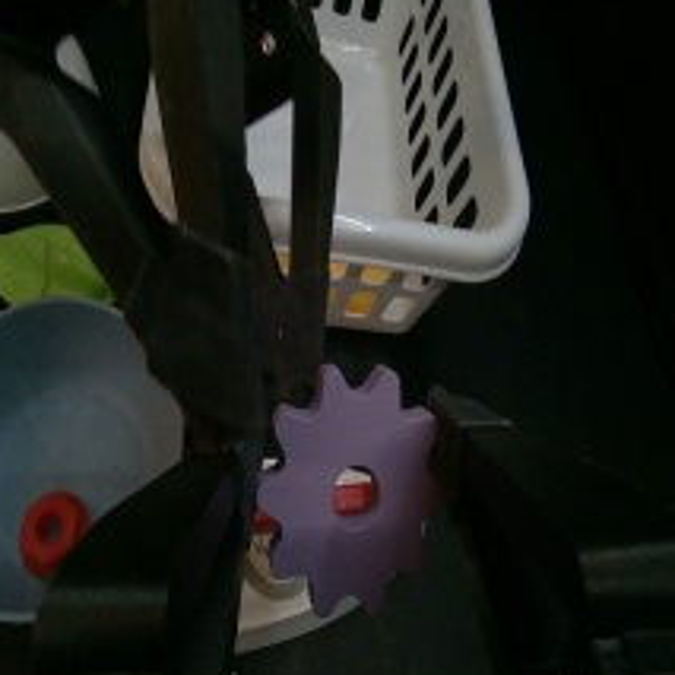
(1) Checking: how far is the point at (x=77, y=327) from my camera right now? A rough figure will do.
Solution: 0.26 m.
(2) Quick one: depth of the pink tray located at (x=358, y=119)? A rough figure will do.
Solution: No pink tray in this image.
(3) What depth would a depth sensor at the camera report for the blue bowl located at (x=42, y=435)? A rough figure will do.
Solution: 0.26 m.
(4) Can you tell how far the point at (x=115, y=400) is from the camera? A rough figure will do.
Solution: 0.28 m.
